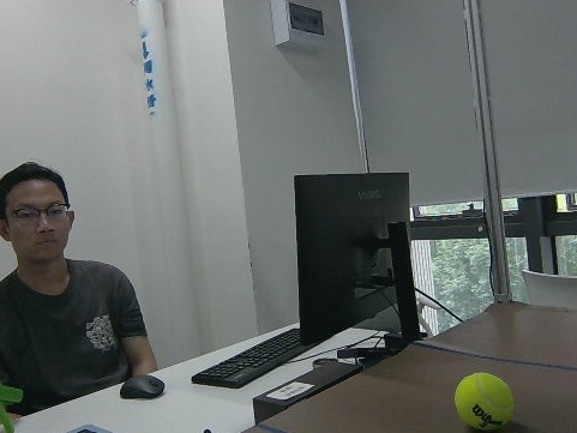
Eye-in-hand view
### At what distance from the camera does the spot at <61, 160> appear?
257.7 centimeters.

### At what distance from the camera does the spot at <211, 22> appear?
251.6 centimeters.

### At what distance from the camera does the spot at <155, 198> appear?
276.3 centimeters.

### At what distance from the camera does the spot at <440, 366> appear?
92.1 centimeters.

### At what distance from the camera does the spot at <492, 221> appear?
129.7 centimeters.

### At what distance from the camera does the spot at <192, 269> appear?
269.5 centimeters.

